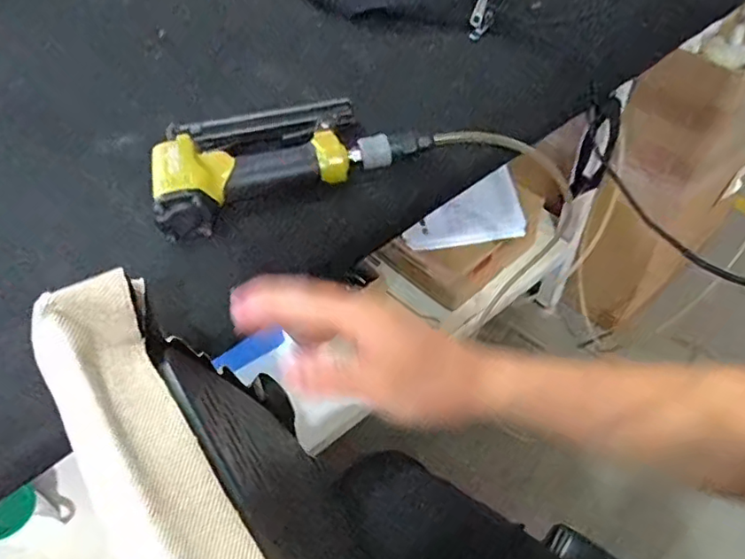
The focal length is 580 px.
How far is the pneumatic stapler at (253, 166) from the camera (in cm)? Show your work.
Edge pixels: (150, 185), (347, 152)
Physical span ≈ 18.7 cm
Span in the image = √((347 − 150)² + (185 − 152)²) = 200 px
Depth = focal length × physical span ÷ span in the image = 580 × 18.7 ÷ 200 = 54.2 cm
